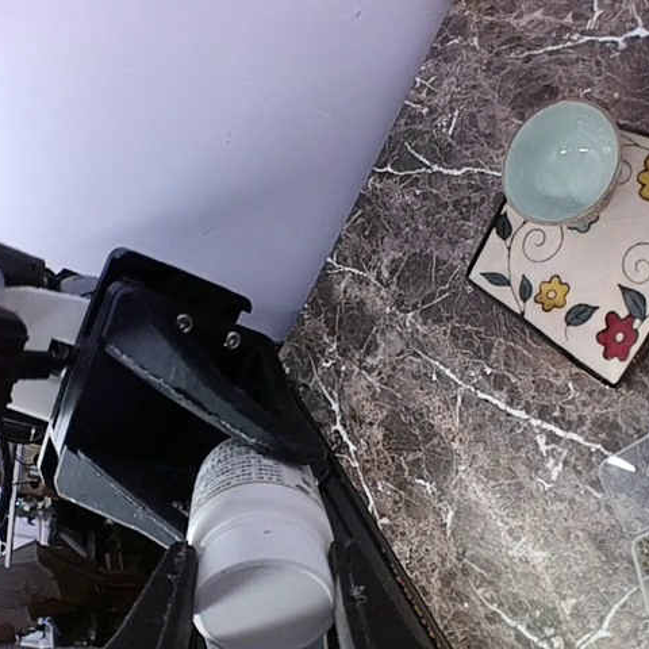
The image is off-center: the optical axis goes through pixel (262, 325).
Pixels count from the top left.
Determine the 3D coordinates of the white pill bottle in the camera frame, defined as x right, y up, z backward, and express them in cm.
0.0, -4.0, -8.2
